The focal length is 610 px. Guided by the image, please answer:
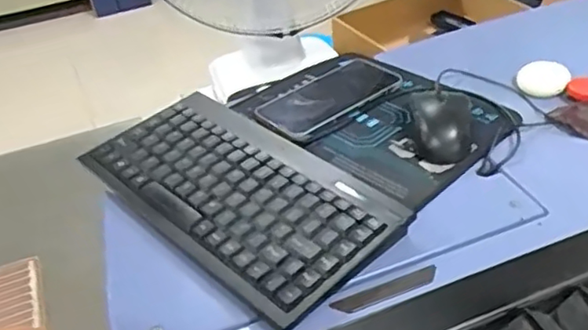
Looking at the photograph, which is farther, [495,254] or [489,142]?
[489,142]

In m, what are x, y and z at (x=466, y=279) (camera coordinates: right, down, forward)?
(0.131, 0.087, 0.456)

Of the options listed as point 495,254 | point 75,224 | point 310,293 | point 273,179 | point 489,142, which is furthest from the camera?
point 75,224

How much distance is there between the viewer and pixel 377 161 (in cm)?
57.8

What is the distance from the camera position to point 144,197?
20.91 inches

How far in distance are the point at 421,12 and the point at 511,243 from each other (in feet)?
3.45

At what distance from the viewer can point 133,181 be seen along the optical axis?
543mm

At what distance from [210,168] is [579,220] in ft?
1.04

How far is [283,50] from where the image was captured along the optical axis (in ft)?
3.74

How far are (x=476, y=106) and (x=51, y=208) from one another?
0.72 m

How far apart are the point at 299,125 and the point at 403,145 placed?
0.11 metres

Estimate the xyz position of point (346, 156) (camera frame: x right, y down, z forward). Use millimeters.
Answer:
(51, -8, 582)

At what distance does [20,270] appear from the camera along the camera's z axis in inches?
36.14

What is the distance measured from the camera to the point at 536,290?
444 mm

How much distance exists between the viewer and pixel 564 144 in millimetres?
583

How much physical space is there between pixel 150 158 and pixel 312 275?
0.22 m

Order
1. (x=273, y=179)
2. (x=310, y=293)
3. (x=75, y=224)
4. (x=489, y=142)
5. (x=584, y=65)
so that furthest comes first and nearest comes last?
(x=75, y=224), (x=584, y=65), (x=489, y=142), (x=273, y=179), (x=310, y=293)

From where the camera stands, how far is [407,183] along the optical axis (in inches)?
21.48

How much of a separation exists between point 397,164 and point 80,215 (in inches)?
24.94

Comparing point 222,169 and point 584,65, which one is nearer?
point 222,169

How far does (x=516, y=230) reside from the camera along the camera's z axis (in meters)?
0.49

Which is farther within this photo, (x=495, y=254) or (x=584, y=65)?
(x=584, y=65)

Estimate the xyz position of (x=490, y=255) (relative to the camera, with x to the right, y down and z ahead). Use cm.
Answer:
(15.4, 7.1, 47.0)
